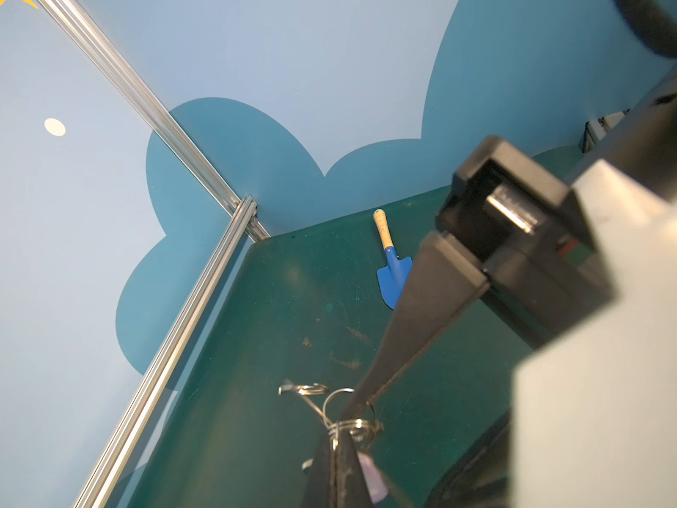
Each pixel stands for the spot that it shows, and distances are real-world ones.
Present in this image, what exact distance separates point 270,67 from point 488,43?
336 millimetres

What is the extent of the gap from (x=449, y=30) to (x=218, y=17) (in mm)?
347

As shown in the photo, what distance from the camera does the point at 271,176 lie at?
2.152 feet

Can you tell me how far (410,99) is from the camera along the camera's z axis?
507 mm

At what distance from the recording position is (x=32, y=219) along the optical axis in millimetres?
405

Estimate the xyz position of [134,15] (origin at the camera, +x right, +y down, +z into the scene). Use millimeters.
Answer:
(-327, -353, 490)

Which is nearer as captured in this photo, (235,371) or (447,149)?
(235,371)

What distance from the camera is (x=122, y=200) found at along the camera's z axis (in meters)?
0.513

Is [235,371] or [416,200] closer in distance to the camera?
[235,371]

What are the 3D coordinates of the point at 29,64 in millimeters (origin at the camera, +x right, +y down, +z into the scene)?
(-451, -258, 438)

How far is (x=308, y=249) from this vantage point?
2.066 feet

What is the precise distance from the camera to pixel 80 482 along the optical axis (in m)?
0.385

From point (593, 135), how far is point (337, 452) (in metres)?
0.593

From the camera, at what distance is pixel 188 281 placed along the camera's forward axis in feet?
1.946

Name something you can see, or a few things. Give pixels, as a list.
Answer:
- keyring [351,426]

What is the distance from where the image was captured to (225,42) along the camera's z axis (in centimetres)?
49.5

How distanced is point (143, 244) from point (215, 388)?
0.284 m

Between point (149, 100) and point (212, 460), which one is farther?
point (149, 100)
